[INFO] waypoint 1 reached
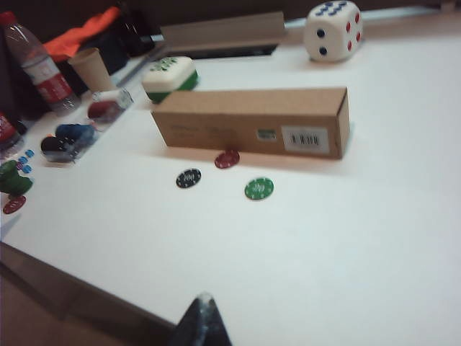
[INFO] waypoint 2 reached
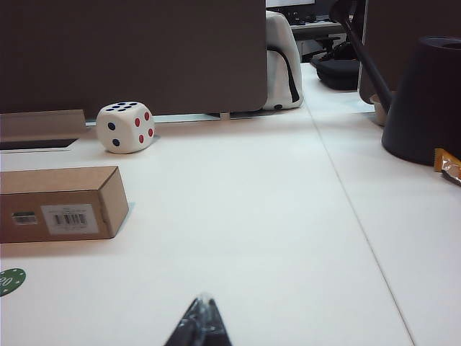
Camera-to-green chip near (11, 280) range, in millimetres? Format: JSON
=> {"result_mm": 337}
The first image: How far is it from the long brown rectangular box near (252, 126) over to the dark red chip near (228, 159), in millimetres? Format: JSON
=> {"result_mm": 67}
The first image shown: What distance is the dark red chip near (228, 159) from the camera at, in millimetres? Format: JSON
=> {"result_mm": 486}
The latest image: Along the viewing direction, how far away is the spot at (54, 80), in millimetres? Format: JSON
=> {"result_mm": 744}
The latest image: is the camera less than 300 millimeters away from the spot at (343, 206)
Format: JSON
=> {"result": false}
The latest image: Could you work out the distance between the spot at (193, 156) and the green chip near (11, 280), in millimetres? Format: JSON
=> {"result_mm": 333}
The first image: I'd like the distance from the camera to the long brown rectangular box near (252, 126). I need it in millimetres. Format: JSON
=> {"result_mm": 449}
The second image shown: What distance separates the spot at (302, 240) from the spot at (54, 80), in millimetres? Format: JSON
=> {"result_mm": 676}
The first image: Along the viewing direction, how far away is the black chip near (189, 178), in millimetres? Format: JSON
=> {"result_mm": 480}
